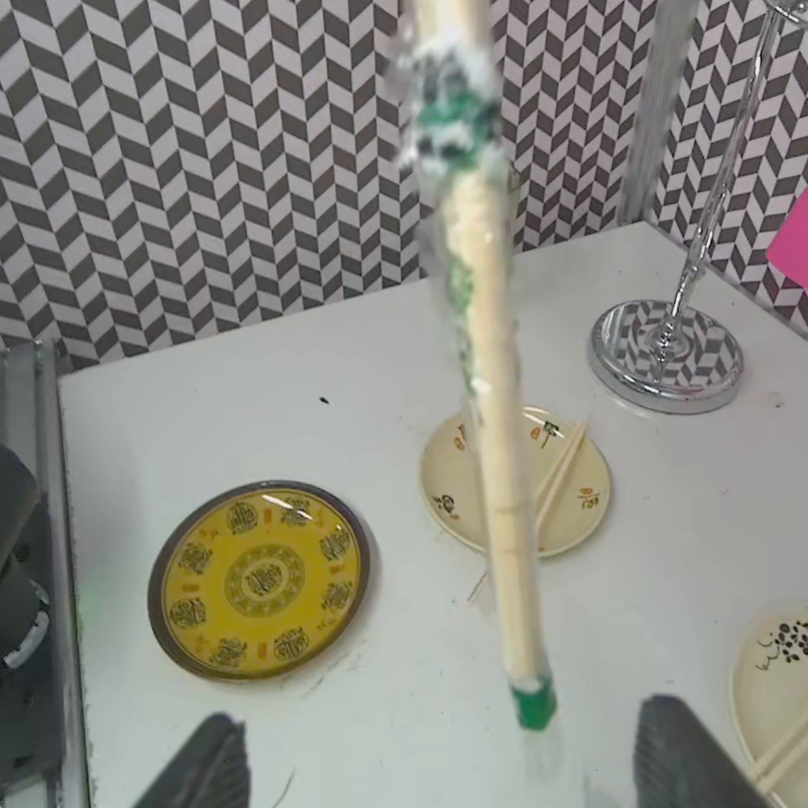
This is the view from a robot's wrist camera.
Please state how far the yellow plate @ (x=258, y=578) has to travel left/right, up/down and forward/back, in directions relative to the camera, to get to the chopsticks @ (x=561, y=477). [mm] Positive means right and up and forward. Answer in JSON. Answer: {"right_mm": 236, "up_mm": 58, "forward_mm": 67}
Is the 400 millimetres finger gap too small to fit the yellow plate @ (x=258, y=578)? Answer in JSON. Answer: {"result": false}
